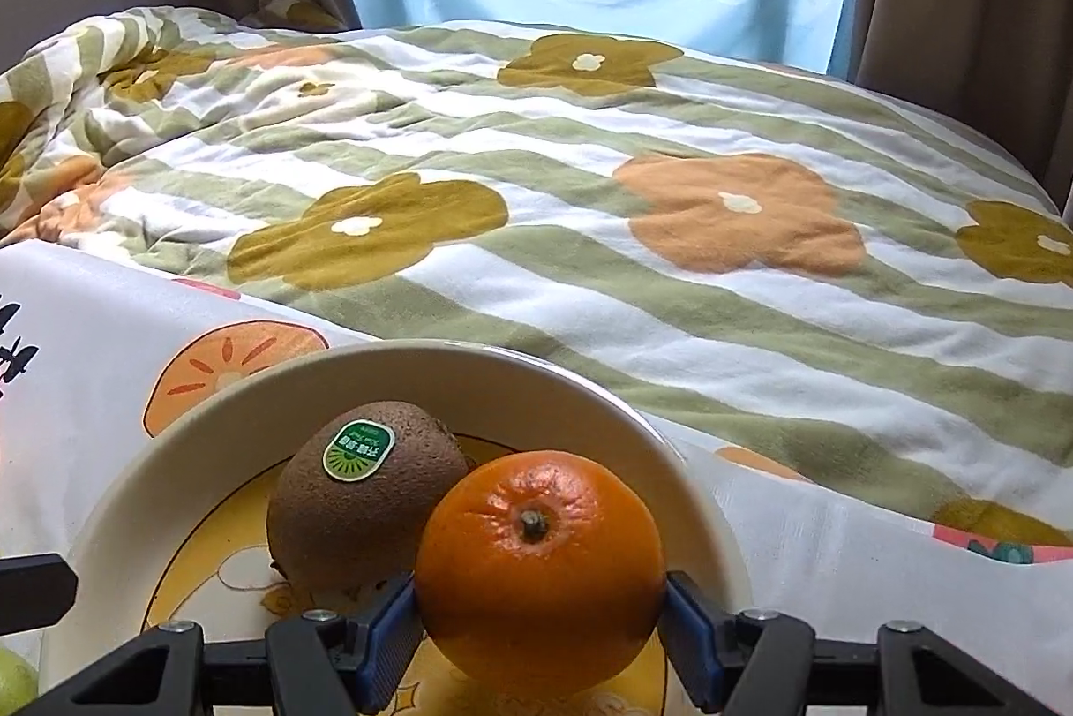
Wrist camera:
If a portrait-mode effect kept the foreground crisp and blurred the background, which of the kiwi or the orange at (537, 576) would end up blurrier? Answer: the kiwi
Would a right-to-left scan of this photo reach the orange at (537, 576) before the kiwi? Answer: yes
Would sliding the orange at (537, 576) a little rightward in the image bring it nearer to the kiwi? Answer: no
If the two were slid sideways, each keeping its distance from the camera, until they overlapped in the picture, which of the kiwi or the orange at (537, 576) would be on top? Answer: the orange
